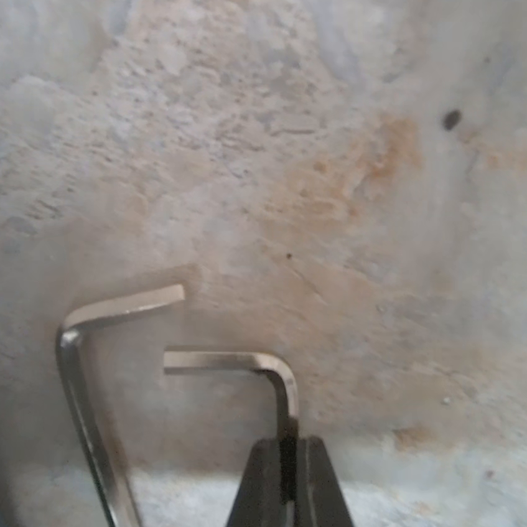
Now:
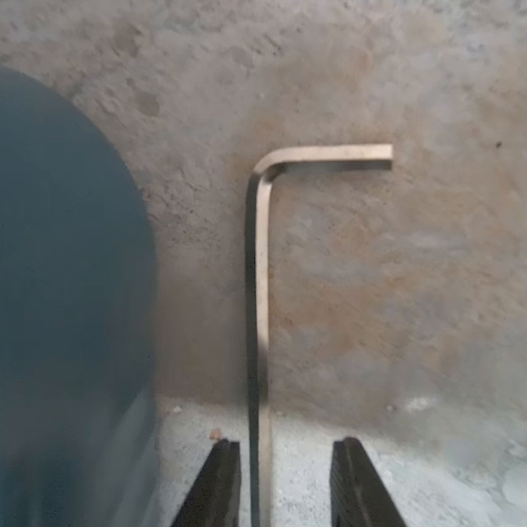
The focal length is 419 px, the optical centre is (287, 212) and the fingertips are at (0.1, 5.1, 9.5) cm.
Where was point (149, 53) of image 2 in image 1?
out of view
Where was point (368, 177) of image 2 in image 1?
[176, 311]
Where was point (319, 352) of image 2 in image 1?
[178, 481]
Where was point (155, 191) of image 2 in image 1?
out of view
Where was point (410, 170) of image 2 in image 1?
[214, 296]
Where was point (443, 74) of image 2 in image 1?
[218, 203]
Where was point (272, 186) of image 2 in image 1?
[83, 342]
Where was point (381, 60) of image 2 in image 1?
[156, 201]
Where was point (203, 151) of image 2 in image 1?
[9, 320]
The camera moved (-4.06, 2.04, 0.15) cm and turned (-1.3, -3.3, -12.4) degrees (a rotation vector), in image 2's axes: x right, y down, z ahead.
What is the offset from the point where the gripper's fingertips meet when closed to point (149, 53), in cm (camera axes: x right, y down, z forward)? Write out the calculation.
Same point in image 1: out of view, so can't triangulate
Estimated depth ≈ 9.3 cm
Right of the camera ≈ -3.1 cm
Down from the camera ≈ -3.3 cm
Offset = (right, down, depth) − fingertips = (-3.1, -3.3, 9.3) − (0.1, 5.1, 9.5) = (-3.2, -8.4, -0.2) cm
Is that point where the fingertips would close? no
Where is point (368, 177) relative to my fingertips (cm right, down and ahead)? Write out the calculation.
Same point in image 1: (176, 311)
Lens distortion: small
Without the rotation = (176, 311) rotated by (1.3, 3.3, 12.4) degrees = (185, 277)
Shift in x = 185 − 368 = -183 px
Pixels from centre = 185 − 287 = -102 px
Depth = (focal length × move right − pixels from centre × move ahead) ÷ shift = (419 × (-4.06) − (-102) × 0.15) ÷ (-183) = (-1701.14 − (-15.3)) ÷ (-183) = -1685.84 ÷ (-183) = 9.2 cm
Right of the camera = (x − centre x) × depth ÷ focal length = (368 − 287) × 9.2 ÷ 419 = 1.8 cm
Down from the camera = (y − centre y) × depth ÷ focal length = (177 − 212) × 9.2 ÷ 419 = -0.8 cm
Offset = (right, down, depth) − fingertips = (1.8, -0.8, 9.2) − (0.1, 5.1, 9.5) = (1.7, -5.9, -0.3) cm
Is that point where the fingertips would close? no
